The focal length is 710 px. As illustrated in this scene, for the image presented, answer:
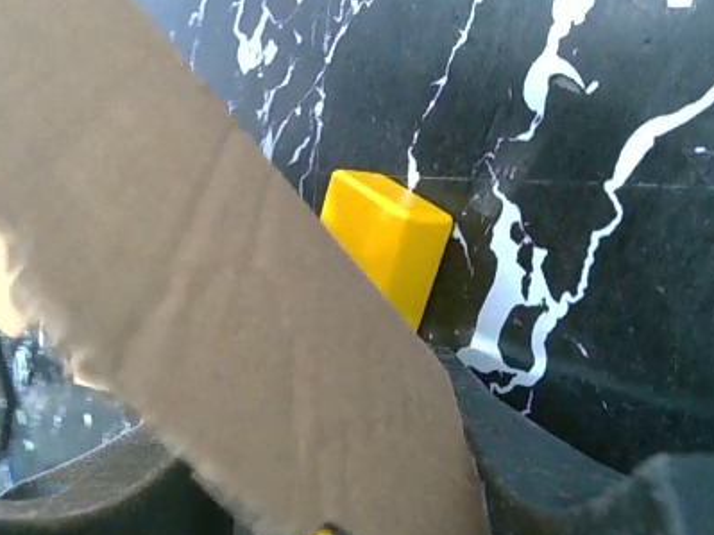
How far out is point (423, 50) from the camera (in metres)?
0.16

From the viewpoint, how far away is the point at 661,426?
111 millimetres

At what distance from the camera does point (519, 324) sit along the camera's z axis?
0.14 metres

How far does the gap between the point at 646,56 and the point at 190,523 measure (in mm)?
98

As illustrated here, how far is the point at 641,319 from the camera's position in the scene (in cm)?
11.4

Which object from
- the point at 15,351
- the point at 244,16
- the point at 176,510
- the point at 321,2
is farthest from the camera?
the point at 15,351

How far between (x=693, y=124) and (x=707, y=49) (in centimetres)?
1.1

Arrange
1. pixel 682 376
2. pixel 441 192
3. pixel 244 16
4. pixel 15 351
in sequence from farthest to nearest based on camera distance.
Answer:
pixel 15 351
pixel 244 16
pixel 441 192
pixel 682 376

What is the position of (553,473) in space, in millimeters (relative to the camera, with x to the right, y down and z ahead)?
(22, 23, 79)

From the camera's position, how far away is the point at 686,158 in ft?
0.35

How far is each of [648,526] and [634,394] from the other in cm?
8.3

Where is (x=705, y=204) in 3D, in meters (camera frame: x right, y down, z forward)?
(0.053, -0.010, 0.106)

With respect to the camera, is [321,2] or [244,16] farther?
[244,16]

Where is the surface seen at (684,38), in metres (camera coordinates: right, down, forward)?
(0.051, -0.036, 0.109)

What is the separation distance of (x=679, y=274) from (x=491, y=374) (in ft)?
0.15

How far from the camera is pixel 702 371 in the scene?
0.11m

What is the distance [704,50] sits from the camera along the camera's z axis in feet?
0.35

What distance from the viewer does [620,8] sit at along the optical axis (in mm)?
118

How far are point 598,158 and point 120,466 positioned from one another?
0.295 ft

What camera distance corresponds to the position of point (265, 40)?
8.45 inches

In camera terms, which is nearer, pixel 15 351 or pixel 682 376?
pixel 682 376

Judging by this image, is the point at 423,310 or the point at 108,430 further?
the point at 108,430

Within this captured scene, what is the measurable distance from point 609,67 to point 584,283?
0.04m
